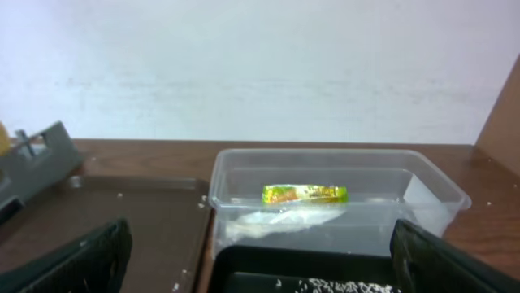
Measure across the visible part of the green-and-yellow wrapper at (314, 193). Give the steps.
Real span ≈ 13.1 cm
Edges: (262, 194), (347, 193)
Apparent span = √((347 - 262)² + (194 - 193)²) = 85 px
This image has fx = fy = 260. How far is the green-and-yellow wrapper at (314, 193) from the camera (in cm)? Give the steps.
Depth = focal length × real span / apparent span = 260 × 13.1 / 85 = 40.1 cm
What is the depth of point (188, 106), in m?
0.62
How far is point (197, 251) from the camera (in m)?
0.36
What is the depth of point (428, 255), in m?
0.07
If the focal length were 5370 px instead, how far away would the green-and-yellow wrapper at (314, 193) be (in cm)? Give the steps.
Depth = focal length × real span / apparent span = 5370 × 13.1 / 85 = 827.6 cm
